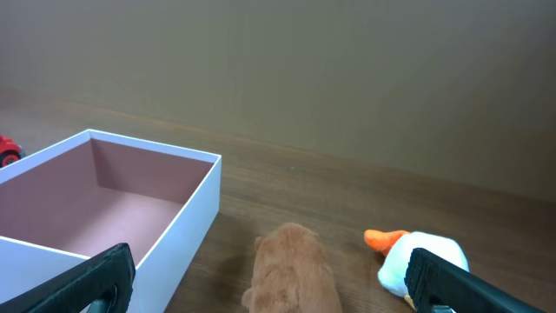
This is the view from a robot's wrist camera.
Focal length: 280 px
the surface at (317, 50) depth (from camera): 21.4 inches
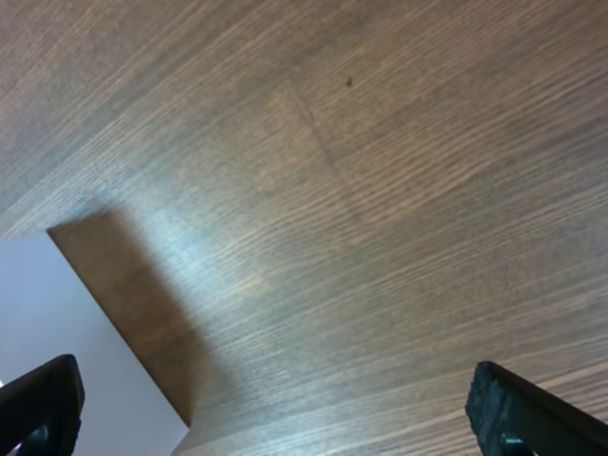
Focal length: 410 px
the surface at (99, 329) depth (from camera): 11.4 inches
